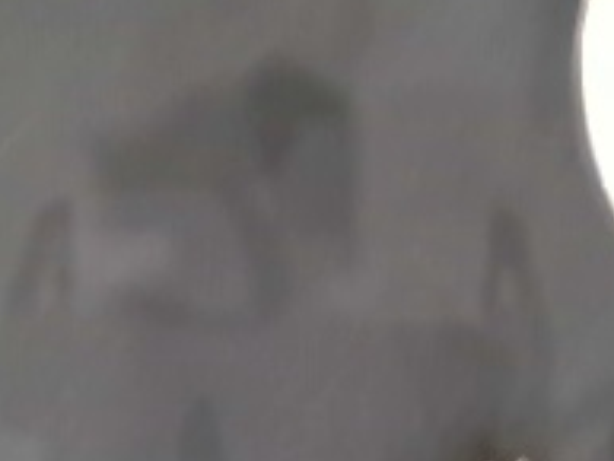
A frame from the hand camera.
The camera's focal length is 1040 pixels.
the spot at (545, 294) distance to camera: 258 millimeters
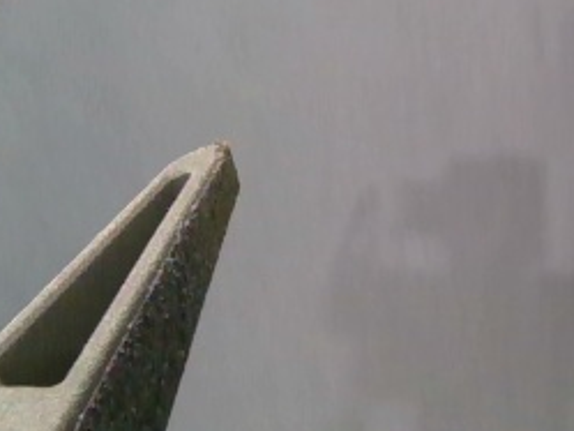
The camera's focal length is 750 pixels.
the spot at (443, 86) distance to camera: 315 millimeters
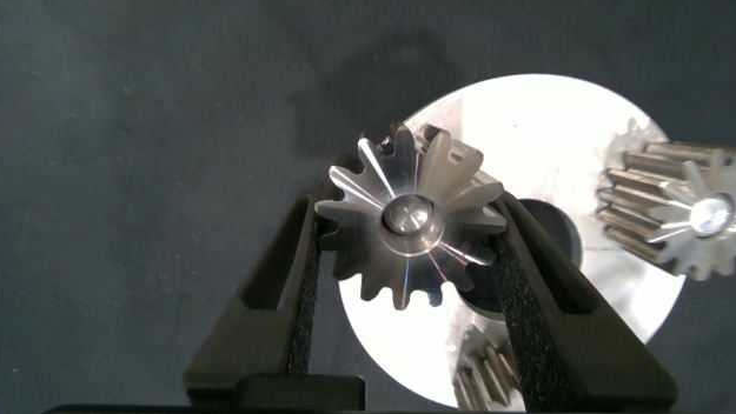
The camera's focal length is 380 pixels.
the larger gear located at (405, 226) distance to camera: 106 millimeters
